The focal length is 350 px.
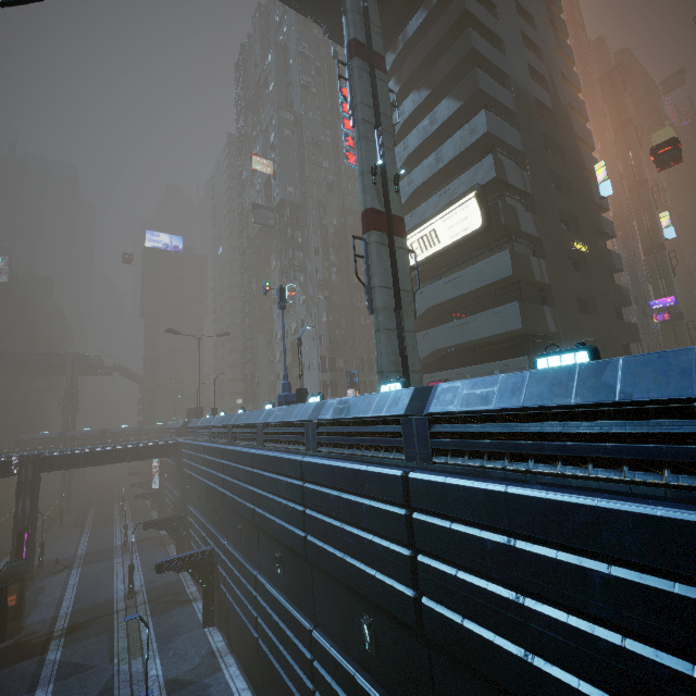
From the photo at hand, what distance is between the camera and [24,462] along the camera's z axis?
3272cm

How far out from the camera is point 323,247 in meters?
46.5

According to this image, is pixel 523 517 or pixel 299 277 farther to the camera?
pixel 299 277

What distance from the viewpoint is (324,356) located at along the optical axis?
4350 cm

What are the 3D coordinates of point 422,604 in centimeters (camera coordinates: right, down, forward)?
(175, 601, 816)

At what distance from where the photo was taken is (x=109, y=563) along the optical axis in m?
36.3

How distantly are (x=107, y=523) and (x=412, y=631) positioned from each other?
200ft

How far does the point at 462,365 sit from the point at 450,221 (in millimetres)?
9302

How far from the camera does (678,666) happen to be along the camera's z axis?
14.8 ft

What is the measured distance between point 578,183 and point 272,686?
36.9 m

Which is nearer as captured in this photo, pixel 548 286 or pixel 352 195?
pixel 548 286

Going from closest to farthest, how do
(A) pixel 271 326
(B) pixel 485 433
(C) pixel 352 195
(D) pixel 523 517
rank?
(D) pixel 523 517 < (B) pixel 485 433 < (C) pixel 352 195 < (A) pixel 271 326

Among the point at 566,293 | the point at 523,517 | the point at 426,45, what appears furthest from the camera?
the point at 426,45

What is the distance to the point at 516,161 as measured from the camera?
22.7 meters

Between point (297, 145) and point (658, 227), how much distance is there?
4861cm

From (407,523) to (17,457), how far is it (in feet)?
143

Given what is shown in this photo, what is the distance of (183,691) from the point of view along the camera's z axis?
18.1 m

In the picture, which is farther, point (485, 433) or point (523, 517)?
point (485, 433)

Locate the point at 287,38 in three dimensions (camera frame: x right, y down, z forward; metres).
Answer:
(-9.37, -48.01, 54.00)

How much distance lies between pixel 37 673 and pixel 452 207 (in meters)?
37.1

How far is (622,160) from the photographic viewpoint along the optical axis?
155ft

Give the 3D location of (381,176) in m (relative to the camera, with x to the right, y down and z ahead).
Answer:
(1.53, -7.88, 16.02)

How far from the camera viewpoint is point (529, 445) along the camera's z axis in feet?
21.8
